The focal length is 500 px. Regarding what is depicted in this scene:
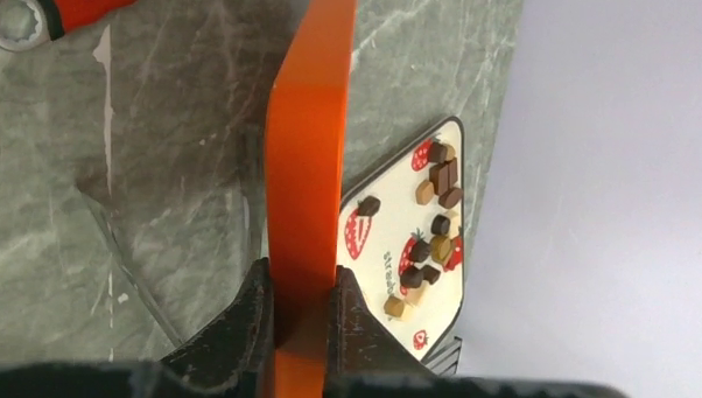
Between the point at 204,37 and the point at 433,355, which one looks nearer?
the point at 204,37

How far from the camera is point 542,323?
0.78 meters

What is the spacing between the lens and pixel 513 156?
2.546 ft

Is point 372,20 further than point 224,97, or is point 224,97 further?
point 372,20

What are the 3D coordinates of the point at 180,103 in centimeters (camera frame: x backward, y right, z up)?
(-33.8, -11.6, 6.4)

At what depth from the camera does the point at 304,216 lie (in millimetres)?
105

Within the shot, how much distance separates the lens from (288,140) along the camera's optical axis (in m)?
0.10

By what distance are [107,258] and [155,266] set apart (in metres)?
0.04

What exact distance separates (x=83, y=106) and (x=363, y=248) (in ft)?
1.09

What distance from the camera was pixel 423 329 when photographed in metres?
0.73

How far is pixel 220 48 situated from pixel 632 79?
559 mm

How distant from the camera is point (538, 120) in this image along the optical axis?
749 mm

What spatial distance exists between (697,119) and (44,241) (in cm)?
70.8

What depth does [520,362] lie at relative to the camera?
812mm

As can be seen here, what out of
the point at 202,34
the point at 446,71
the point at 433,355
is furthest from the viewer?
the point at 433,355

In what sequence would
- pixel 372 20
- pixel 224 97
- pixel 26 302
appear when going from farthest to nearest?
pixel 372 20, pixel 224 97, pixel 26 302

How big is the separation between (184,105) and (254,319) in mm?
275

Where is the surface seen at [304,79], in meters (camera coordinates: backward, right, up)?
(-0.099, -0.009, 0.023)

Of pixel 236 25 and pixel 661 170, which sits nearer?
pixel 236 25

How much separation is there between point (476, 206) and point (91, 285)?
590mm

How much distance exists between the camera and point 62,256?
0.981ft

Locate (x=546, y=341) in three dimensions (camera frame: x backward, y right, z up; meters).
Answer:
(-0.782, 0.303, -0.221)

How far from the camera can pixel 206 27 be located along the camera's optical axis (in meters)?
0.34
